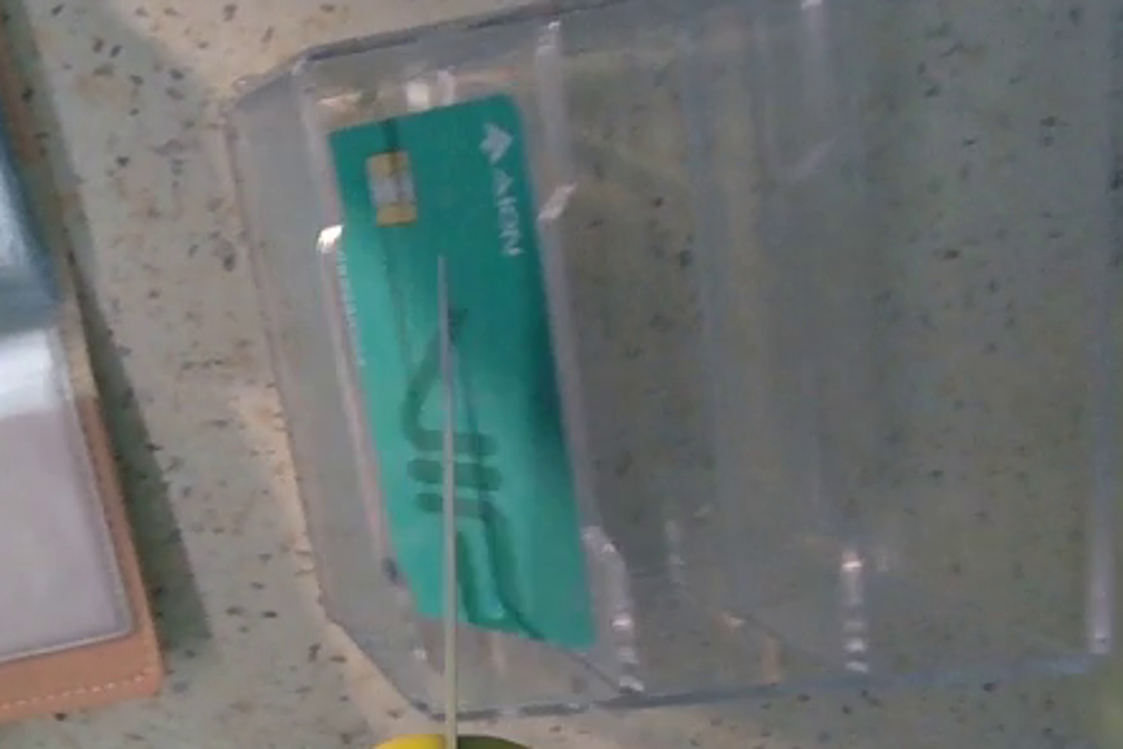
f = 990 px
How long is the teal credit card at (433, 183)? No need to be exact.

84mm.

